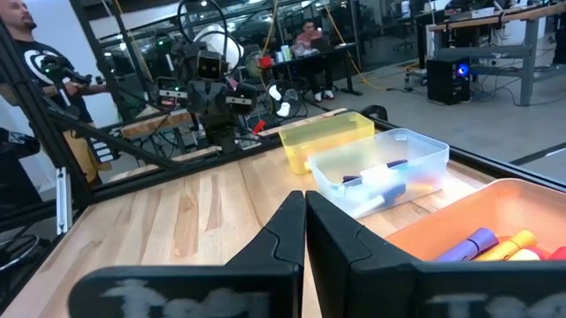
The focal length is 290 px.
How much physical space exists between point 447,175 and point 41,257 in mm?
718

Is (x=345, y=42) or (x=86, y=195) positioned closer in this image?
(x=86, y=195)

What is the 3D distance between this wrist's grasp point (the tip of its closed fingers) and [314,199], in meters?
0.013

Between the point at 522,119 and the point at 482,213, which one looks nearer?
the point at 482,213

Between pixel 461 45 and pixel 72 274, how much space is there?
13.343 feet

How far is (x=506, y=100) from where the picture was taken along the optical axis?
2937 millimetres

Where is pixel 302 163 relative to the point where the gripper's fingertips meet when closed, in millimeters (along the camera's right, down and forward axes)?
(31, -6, 468)

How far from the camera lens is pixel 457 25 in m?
3.062

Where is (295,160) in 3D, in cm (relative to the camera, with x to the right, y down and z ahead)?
(2.7, 0.5, 57.5)

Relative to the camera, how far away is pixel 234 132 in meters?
0.748

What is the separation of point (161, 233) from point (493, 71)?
11.933 feet

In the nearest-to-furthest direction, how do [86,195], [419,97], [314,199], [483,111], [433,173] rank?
1. [314,199]
2. [433,173]
3. [86,195]
4. [483,111]
5. [419,97]

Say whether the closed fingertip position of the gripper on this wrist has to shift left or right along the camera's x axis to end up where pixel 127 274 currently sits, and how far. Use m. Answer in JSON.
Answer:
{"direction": "left", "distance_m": 0.029}

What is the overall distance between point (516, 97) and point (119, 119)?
3.692 metres

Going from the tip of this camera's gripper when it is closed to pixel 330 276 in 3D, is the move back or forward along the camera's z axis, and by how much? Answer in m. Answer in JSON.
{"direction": "back", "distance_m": 0.035}

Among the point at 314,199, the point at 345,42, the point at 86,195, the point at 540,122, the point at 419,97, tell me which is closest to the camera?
the point at 314,199

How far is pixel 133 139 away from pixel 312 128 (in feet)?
4.524

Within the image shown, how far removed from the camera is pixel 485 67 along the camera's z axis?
3036mm

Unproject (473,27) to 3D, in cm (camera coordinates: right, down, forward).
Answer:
(214.6, -145.7, 318.6)

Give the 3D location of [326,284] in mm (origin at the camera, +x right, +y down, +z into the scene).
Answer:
(12, 35, 78)

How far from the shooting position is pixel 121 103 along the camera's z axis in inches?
71.90

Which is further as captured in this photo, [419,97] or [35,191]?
[419,97]

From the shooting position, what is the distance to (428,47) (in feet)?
11.970

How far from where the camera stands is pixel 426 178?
1.336 feet

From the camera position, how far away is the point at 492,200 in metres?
0.303

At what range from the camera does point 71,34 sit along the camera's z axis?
230.7cm

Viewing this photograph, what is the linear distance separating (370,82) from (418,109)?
1650 millimetres
